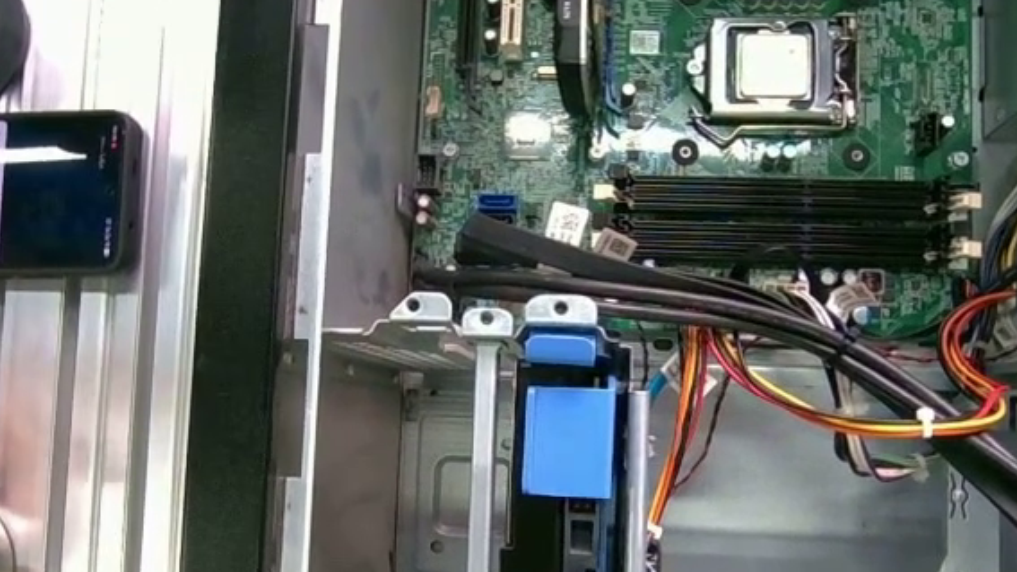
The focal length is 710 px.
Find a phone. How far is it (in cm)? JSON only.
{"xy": [63, 169], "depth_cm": 33.4}
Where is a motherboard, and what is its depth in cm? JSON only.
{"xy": [725, 106], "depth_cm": 30.9}
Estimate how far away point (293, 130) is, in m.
0.16
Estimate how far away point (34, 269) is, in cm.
33.4
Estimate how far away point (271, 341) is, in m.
0.16
